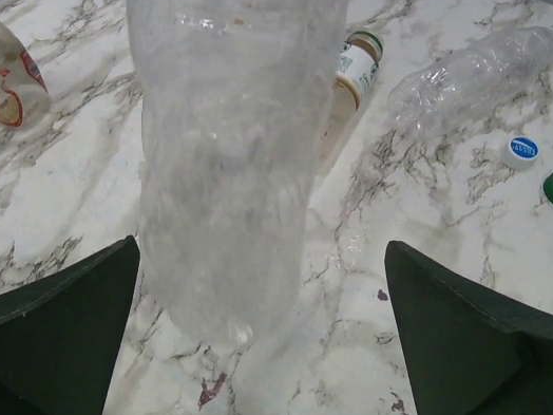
1. What move, in mm along the camera axes (x right, y down, z forward), would bring the gripper's fingertips exactly to the bottle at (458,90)?
(174, -120, 236)
